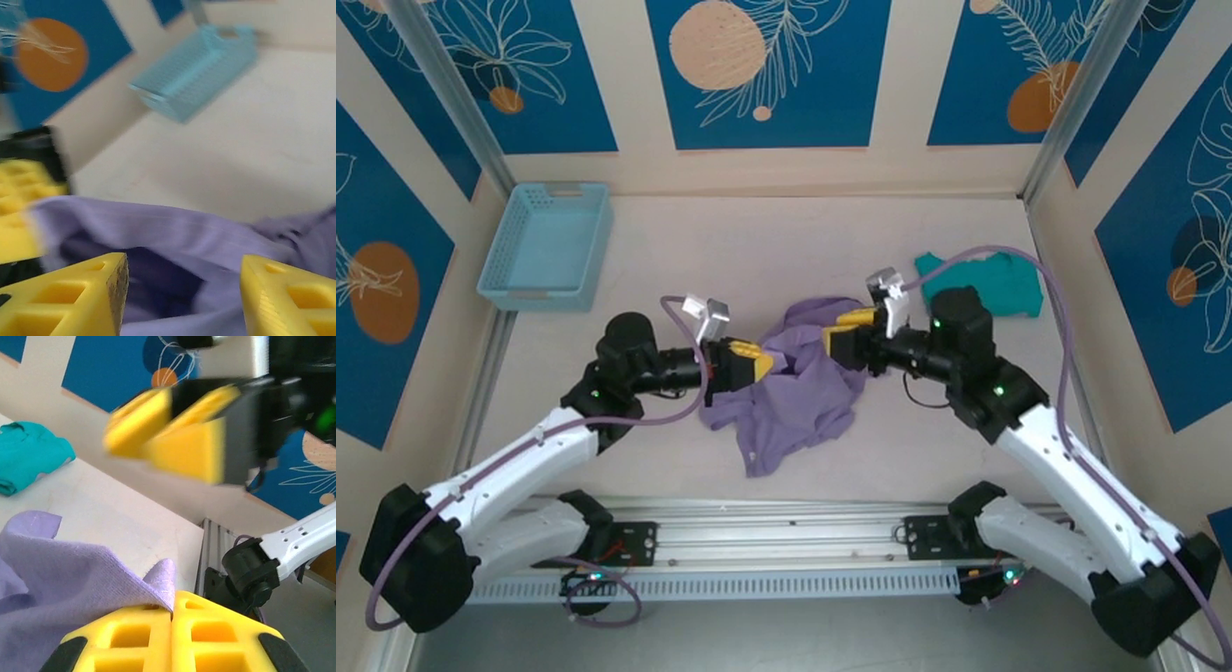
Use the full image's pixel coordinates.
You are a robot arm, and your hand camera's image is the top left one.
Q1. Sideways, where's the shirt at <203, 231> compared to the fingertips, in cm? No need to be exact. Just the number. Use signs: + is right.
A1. 1

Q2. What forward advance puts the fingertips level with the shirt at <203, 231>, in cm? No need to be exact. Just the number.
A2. 6

